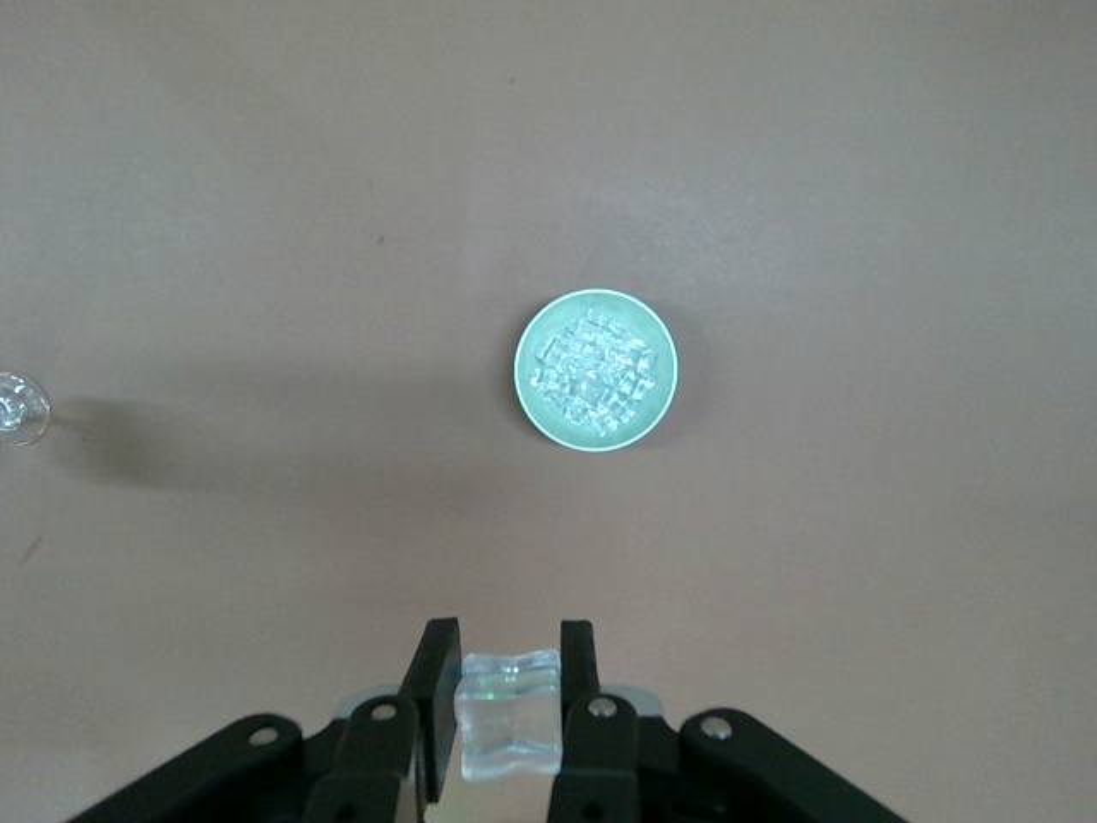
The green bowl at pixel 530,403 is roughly 5.5 in across.
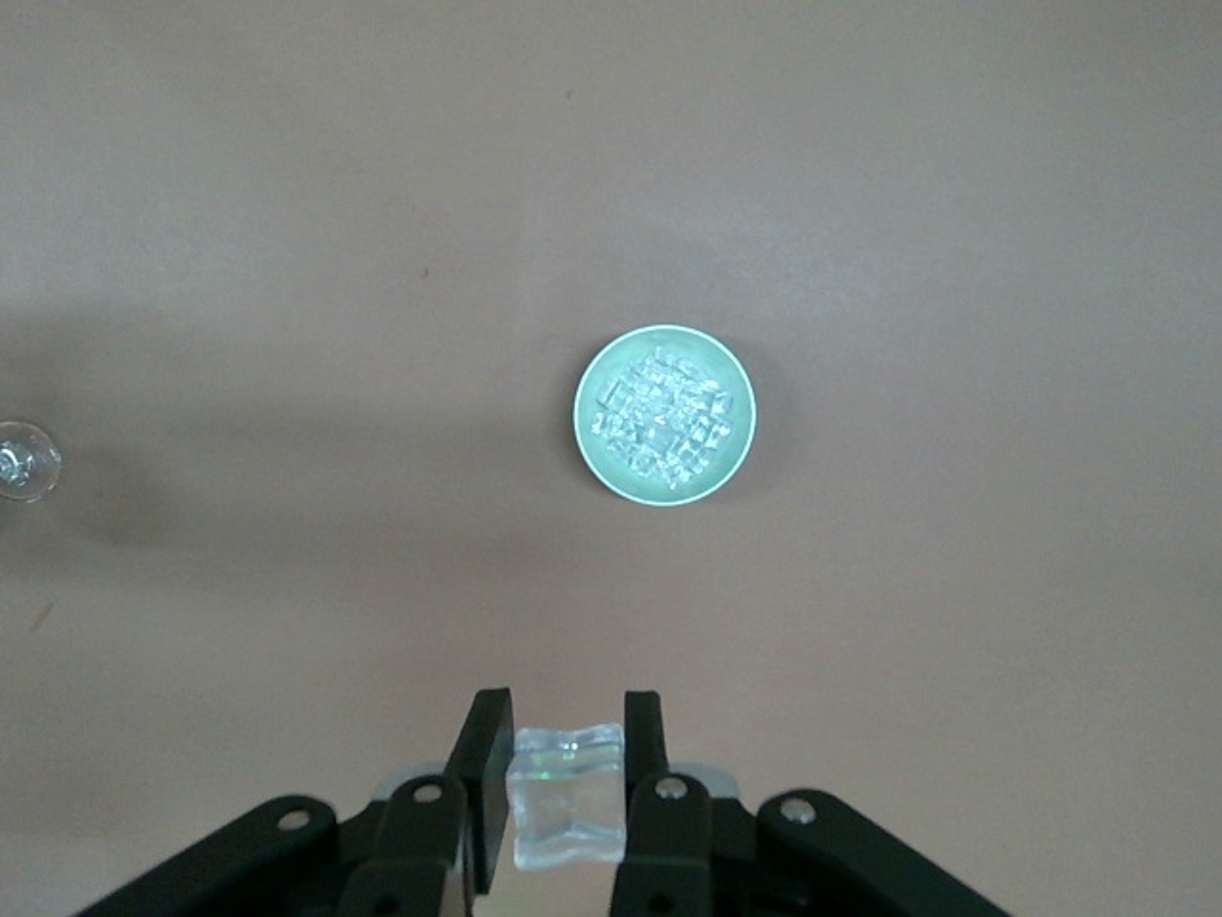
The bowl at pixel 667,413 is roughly 5.5 in across.
